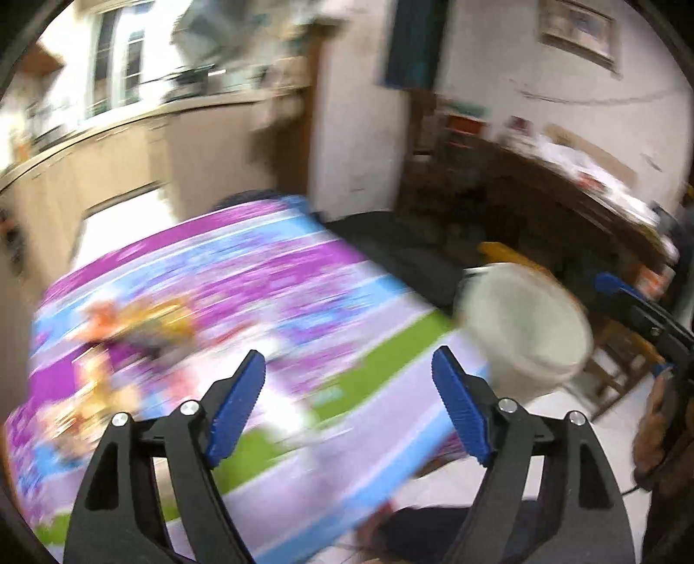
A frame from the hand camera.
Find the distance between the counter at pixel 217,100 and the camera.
Maybe 33.3 inches.
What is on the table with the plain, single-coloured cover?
The cover is striped, with assorted items on it.
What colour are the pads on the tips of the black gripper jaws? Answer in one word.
Blue
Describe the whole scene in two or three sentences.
A blurry view of a home kitchen shows a table with a brightly striped cover and assorted items on it. Light-coloured cabinets with a counter line the left side, while a white bucket and a dark, cluttered piece of furniture are on the right. The black and blue jaws of a gripper are in the foreground.
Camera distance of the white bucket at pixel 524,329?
The white bucket at pixel 524,329 sits about 19.2 inches away.
